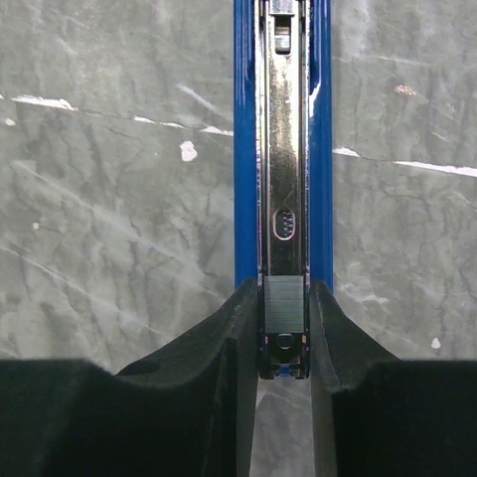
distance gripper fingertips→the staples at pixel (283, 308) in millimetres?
Around 15 millimeters.
